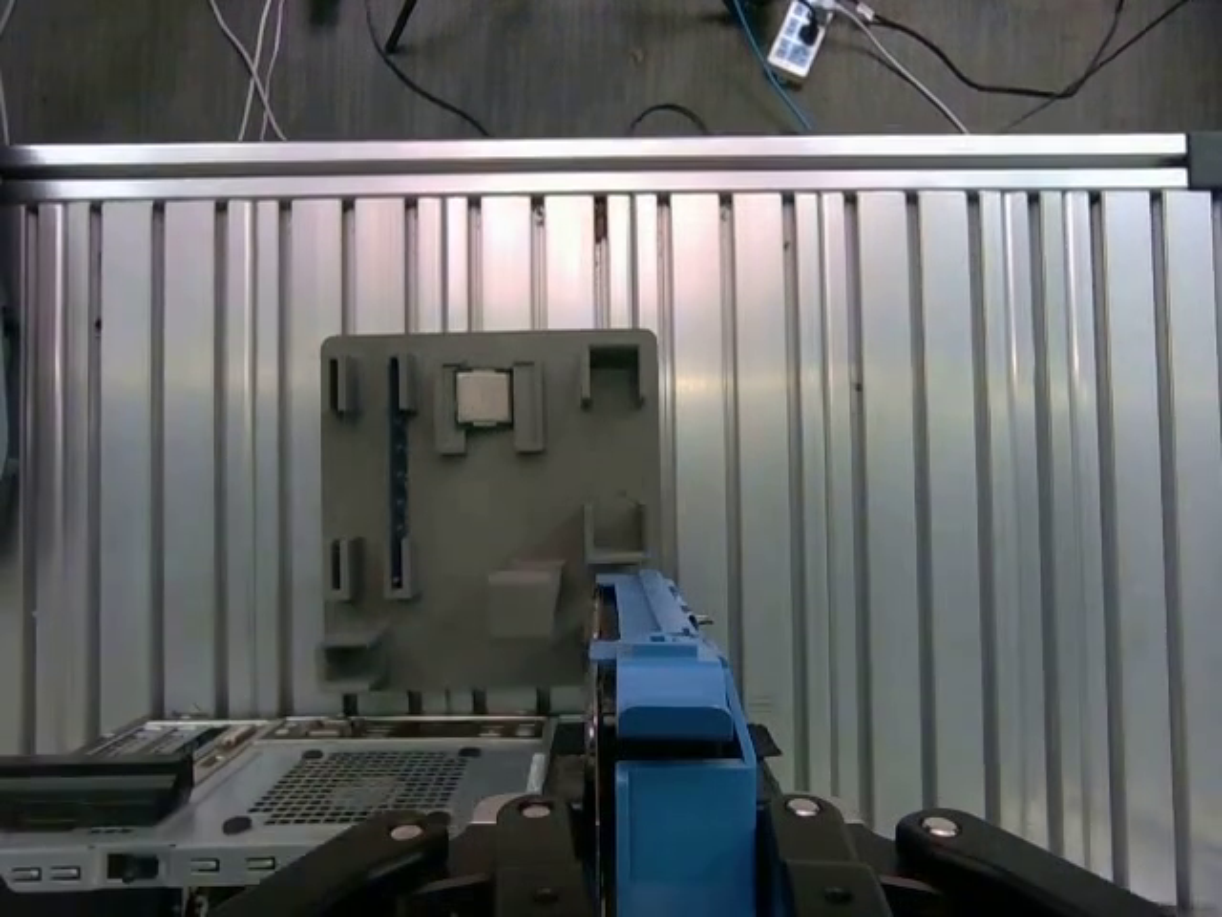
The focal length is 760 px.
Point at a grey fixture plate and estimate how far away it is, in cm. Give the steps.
Position in the image: (487, 554)
Endpoints: (486, 333), (486, 690)
Size in the image = 690 - 333 = 357 px
Actual size ≈ 21.7 cm
Depth = focal length * actual size / size in the image = 760 * 21.7 / 357 = 46.2 cm
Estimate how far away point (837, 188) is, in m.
0.481
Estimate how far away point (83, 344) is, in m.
0.471
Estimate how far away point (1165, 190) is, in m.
0.484
